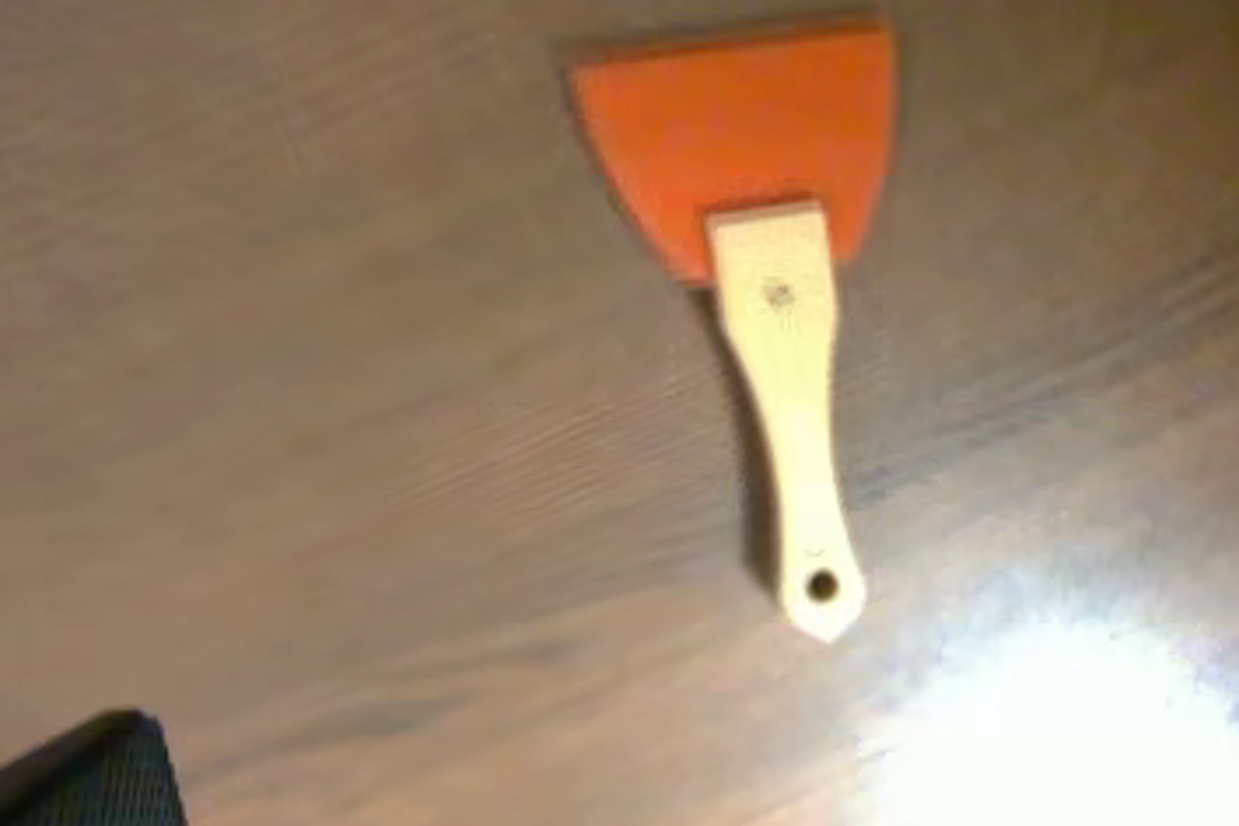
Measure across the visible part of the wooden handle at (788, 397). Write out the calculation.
Physical size ~ 13.0 cm
Endpoints: (765, 207), (819, 637)
Apparent size = sqrt((819 - 765)**2 + (637 - 207)**2) = 433 px
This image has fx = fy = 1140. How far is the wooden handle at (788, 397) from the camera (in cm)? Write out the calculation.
Distance from the camera = focal length * physical size / apparent size = 1140 * 13.0 / 433 = 34.2 cm
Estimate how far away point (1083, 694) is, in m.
0.373
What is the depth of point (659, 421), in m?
0.349
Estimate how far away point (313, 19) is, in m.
0.330
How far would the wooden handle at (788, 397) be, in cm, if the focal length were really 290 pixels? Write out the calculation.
Distance from the camera = focal length * physical size / apparent size = 290 * 13.0 / 433 = 8.7 cm
